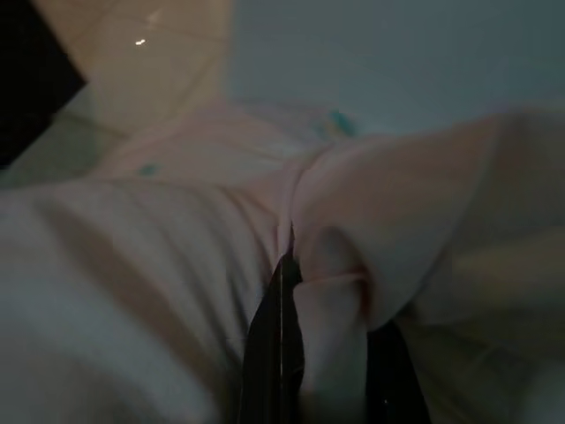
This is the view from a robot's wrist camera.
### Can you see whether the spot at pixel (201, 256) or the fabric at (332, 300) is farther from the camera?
The spot at pixel (201, 256)

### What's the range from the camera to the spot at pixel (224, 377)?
~7.6 centimetres

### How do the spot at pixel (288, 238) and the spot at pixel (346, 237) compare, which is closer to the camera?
The spot at pixel (346, 237)

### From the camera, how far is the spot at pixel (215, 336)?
~8.1 centimetres

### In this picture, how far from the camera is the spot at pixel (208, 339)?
~8.0 centimetres

